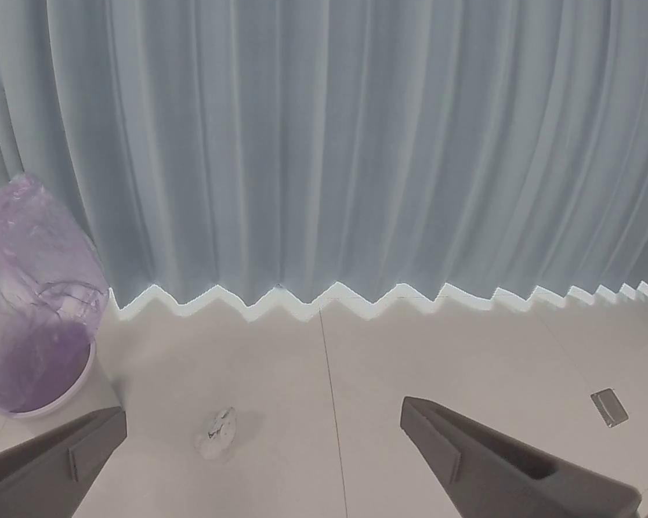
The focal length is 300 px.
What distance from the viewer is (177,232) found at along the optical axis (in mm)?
721

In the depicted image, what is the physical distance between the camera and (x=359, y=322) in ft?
2.894

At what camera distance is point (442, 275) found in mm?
918

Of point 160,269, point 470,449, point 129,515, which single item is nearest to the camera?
point 470,449

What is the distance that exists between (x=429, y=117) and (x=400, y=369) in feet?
2.024

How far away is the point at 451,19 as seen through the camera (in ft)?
1.813

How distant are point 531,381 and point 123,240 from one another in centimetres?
121.5

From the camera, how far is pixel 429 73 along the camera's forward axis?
59.4cm

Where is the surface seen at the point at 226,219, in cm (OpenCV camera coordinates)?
(-25.0, -10.4, 74.7)

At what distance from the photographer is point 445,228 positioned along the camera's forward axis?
2.765 ft

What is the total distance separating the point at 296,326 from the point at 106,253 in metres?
0.576

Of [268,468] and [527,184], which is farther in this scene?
[527,184]

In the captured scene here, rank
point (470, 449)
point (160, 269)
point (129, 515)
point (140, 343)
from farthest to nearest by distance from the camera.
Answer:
point (160, 269) → point (140, 343) → point (129, 515) → point (470, 449)

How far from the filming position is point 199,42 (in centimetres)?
54.9

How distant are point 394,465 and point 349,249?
22.42 inches

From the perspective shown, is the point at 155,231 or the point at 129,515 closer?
the point at 129,515

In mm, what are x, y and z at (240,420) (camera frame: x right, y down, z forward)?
(-170, 351, 581)

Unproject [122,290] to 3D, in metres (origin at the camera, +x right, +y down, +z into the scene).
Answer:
(-0.590, 0.092, 0.759)

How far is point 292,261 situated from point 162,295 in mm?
449

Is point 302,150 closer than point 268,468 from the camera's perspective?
No

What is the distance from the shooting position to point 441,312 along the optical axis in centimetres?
94.7

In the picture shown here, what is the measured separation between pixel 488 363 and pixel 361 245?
0.491m

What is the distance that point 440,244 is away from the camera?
2.867 feet
